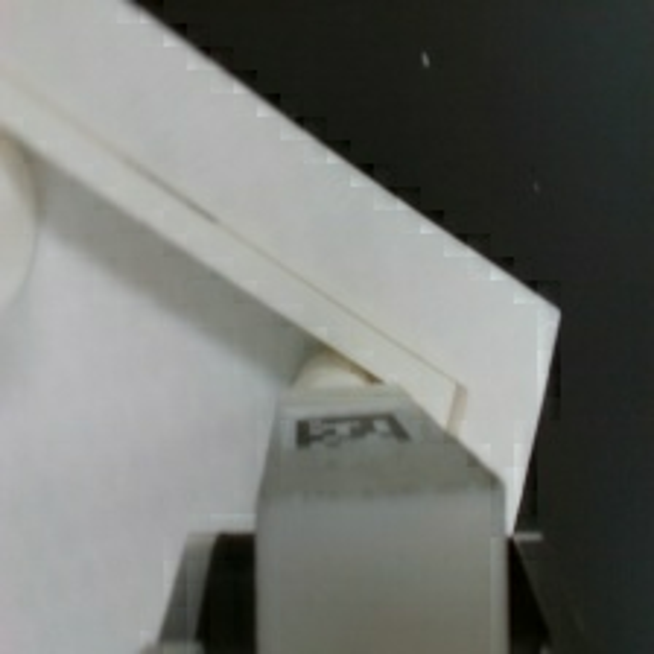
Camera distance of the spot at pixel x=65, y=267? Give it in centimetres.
14.4 cm
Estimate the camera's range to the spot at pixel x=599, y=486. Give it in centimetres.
15.9 cm
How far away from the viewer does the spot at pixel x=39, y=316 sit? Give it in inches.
5.7 in
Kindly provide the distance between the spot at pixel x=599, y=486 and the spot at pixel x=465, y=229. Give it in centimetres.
6.9 cm
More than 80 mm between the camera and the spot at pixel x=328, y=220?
Yes
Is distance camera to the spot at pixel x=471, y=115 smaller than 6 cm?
No
